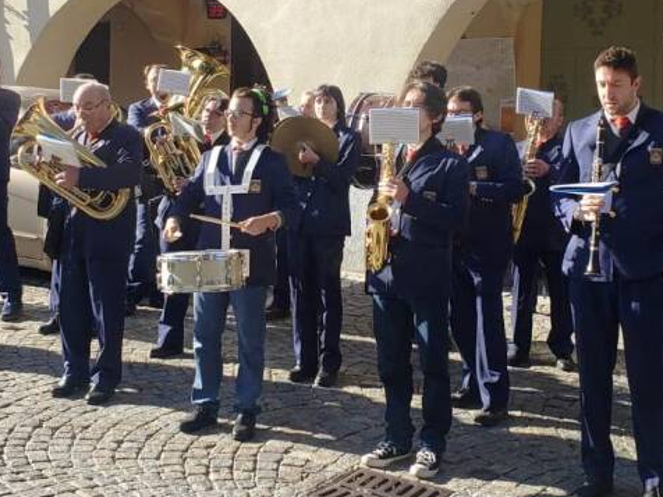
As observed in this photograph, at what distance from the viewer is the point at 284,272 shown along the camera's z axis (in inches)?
334

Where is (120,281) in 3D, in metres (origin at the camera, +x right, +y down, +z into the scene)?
(-1.22, 0.19, 6.64)

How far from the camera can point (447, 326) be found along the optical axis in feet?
17.7

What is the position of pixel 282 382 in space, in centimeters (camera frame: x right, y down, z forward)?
(-31, 83, 708)

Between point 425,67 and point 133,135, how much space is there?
192 centimetres

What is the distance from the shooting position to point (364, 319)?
354 inches

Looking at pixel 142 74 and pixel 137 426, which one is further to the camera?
pixel 142 74

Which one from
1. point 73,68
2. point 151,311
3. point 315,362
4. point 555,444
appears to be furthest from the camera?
point 73,68

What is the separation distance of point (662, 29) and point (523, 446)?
8169 millimetres

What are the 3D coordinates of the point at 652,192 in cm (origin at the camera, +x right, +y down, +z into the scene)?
(136, -24, 481)

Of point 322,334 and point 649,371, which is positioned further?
point 322,334

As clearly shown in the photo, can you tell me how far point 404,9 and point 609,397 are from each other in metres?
6.41

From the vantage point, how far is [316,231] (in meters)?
7.14

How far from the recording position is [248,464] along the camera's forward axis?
5478 mm

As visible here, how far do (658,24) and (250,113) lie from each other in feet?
26.6

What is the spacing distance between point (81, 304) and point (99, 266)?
0.28m

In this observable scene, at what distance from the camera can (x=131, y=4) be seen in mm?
16624

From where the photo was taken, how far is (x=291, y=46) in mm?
11535

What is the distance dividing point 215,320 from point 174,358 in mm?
1730

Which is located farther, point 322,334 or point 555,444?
point 322,334

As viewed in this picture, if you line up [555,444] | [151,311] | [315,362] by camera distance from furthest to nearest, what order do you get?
[151,311]
[315,362]
[555,444]

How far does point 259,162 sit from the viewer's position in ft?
19.6

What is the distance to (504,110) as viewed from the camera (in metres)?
13.1
